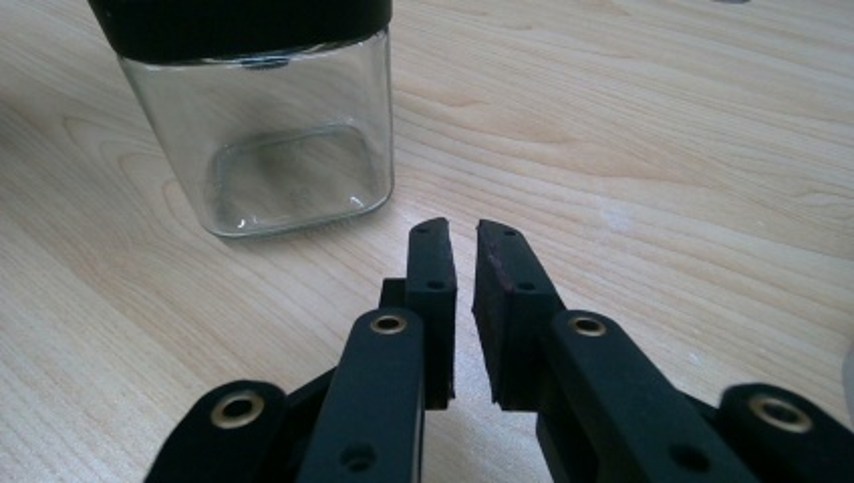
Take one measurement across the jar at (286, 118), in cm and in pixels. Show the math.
Actual size ≈ 6.8 cm
Edge pixels: (148, 118), (389, 118)
Apparent size = 389 - 148 = 241 px
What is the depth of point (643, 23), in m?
0.291
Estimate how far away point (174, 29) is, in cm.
9.7
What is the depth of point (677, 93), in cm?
23.5
